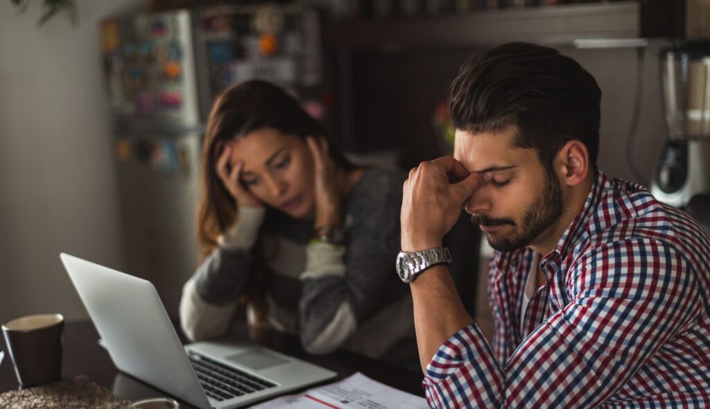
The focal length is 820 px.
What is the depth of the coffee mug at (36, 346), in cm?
136.5
